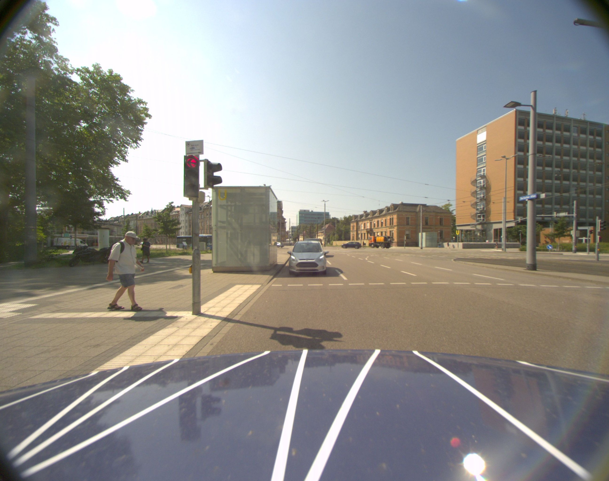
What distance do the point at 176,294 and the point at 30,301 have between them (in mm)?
3670

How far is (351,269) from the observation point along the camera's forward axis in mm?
12262

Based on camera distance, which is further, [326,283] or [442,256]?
[442,256]

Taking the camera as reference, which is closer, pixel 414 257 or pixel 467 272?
pixel 467 272

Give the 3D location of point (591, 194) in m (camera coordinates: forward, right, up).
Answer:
(65.94, 88.30, 14.86)

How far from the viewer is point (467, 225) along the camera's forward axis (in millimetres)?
73315

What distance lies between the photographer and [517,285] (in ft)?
24.6

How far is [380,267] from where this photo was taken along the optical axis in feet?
42.6

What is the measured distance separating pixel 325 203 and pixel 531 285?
5925 cm

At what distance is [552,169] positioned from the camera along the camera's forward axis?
62255 millimetres

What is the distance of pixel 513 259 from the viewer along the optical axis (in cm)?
1947

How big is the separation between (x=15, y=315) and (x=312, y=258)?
8461 mm

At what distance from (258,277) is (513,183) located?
3158 inches

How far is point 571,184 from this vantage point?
209 feet

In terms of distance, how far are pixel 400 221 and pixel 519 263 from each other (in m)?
51.8

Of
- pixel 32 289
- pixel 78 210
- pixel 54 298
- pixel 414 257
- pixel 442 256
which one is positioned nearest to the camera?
pixel 54 298

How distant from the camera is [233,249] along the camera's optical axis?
1040 centimetres

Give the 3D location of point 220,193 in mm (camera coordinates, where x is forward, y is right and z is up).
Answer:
(10329, -4097, 2374)

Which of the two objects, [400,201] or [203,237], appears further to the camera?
[400,201]

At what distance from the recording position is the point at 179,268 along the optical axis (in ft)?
43.0

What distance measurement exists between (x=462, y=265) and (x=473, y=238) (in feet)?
239

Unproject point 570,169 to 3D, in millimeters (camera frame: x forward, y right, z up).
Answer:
(64017, 79328, 21917)

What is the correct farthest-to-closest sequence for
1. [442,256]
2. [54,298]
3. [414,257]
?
[442,256], [414,257], [54,298]
